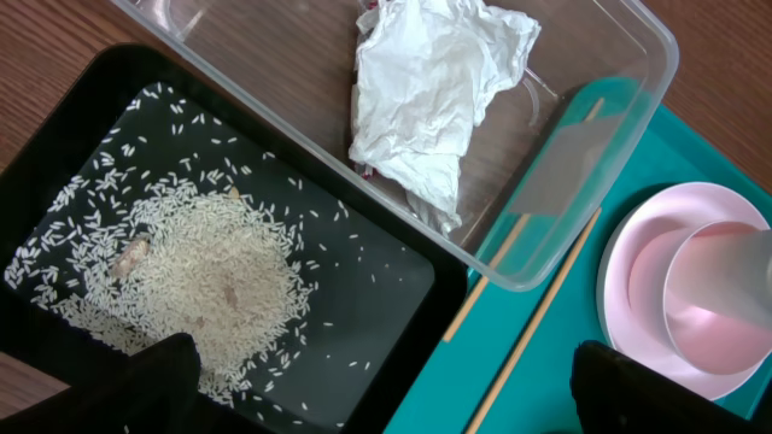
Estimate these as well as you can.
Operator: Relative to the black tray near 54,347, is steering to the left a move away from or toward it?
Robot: Toward
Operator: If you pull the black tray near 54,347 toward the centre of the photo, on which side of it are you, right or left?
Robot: Right
